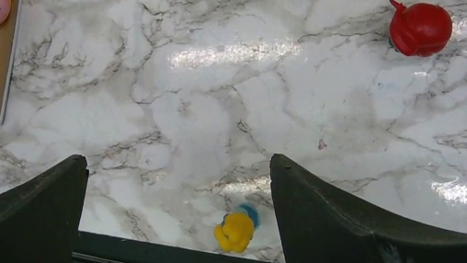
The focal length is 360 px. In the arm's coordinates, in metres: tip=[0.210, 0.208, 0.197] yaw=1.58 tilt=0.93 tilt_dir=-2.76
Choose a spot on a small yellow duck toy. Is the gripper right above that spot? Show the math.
Small yellow duck toy: pixel (233, 234)
Going straight down, the gripper lands at: (279, 132)
Gap right in the picture: about -0.026 m
Gap up in the picture: about -0.077 m
Picture right, in the arm's axes = (cos(yaw), sin(yaw)) = (cos(1.58), sin(1.58)) = (-0.009, 1.000)
Picture up, in the arm's axes = (-sin(yaw), cos(yaw)) = (-1.000, -0.009)
Move = gap right * picture right + gap up * picture up = -0.026 * (-0.009, 1.000) + (-0.077) * (-1.000, -0.009) = (0.077, -0.025) m
Target = tip + move = (0.210, 0.208) + (0.077, -0.025) = (0.287, 0.183) m
Length of the move = sqrt(0.077^2 + (-0.025)^2) = 0.081 m
Lined up (within 0.02 m)? 0.081 >= 0.02, so no
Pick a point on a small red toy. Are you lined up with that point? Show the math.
Small red toy: pixel (421, 28)
Going straight down, the gripper lands at: (279, 132)
Gap right in the picture: about 0.101 m
Gap up in the picture: about 0.071 m
Picture right, in the arm's axes = (cos(yaw), sin(yaw)) = (cos(1.58), sin(1.58)) = (-0.009, 1.000)
Picture up, in the arm's axes = (-sin(yaw), cos(yaw)) = (-1.000, -0.009)
Move = gap right * picture right + gap up * picture up = 0.101 * (-0.009, 1.000) + 0.071 * (-1.000, -0.009) = (-0.072, 0.100) m
Target = tip + move = (0.210, 0.208) + (-0.072, 0.100) = (0.138, 0.308) m
Length of the move = sqrt((-0.072)^2 + 0.100^2) = 0.123 m
Lined up (within 0.02 m)? 0.123 >= 0.02, so no
